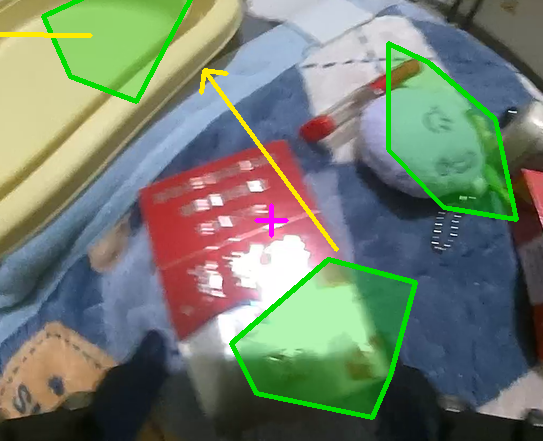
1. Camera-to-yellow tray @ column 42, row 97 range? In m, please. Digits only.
0.149
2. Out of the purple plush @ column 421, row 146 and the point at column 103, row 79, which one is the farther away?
point at column 103, row 79
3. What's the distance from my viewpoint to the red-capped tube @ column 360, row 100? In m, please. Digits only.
0.139
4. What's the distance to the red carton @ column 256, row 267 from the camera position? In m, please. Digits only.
0.091
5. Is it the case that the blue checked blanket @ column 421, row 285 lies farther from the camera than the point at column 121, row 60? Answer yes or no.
no
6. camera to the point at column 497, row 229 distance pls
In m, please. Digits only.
0.124
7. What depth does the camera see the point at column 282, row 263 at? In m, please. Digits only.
0.092
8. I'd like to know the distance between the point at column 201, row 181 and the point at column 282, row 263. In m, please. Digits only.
0.037
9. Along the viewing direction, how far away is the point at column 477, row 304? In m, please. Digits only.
0.110
